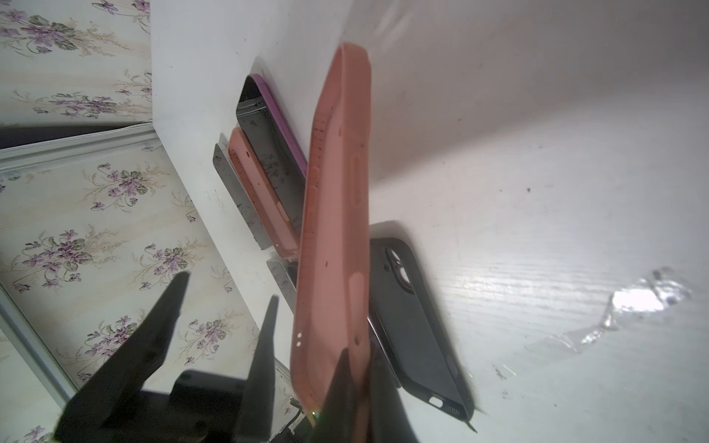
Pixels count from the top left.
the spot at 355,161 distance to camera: 3.6 inches.
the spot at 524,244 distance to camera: 4.7 inches.
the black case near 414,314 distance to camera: 7.6 inches.
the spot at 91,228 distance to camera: 24.4 inches.
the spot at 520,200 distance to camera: 4.4 inches.
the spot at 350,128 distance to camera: 3.6 inches.
